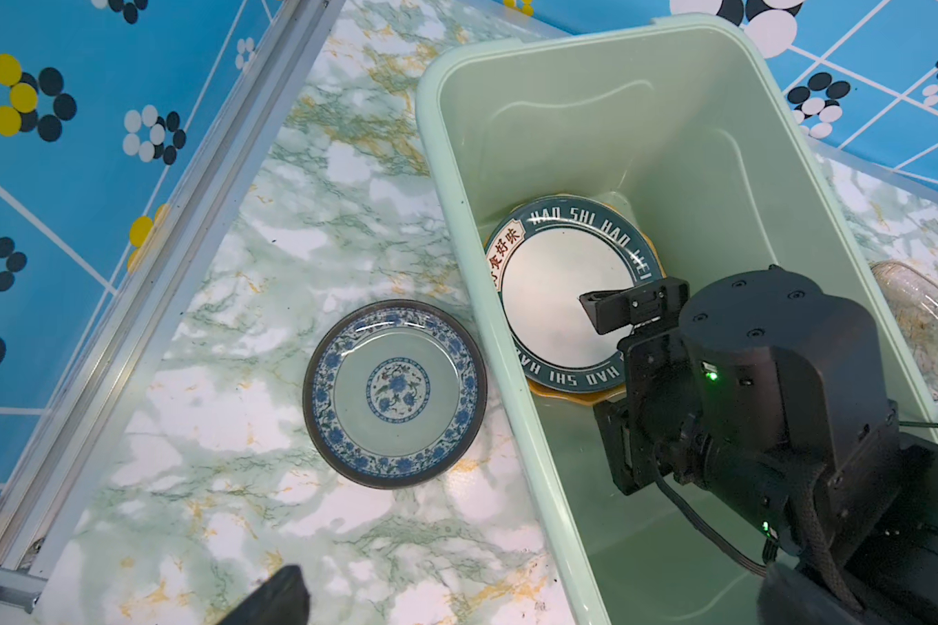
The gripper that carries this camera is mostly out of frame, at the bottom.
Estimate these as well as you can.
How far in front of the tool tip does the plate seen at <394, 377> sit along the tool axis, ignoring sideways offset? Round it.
0.29 m
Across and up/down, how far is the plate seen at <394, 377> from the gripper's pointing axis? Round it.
Left 0.12 m / down 0.13 m
